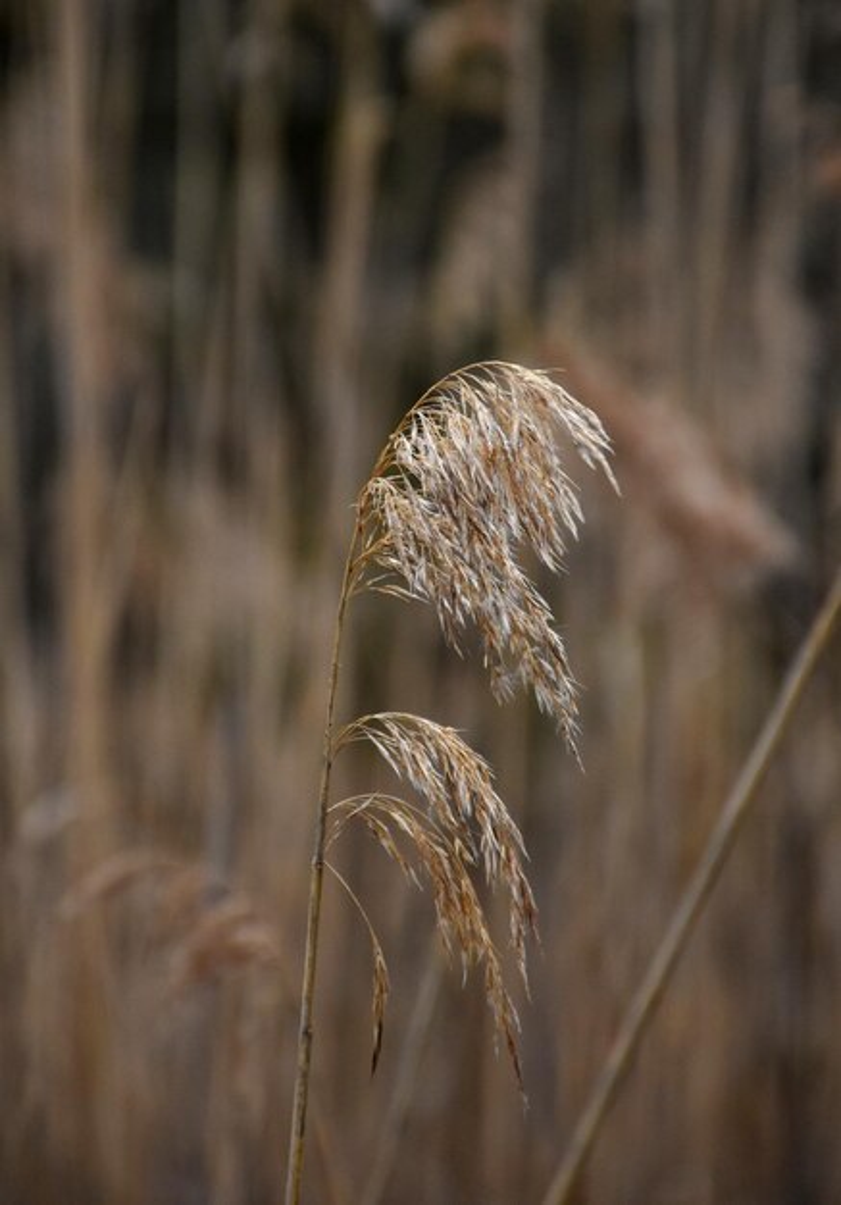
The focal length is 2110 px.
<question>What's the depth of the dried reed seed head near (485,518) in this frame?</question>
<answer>About 89.4 cm</answer>
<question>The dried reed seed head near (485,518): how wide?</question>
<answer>About 10.8 cm</answer>
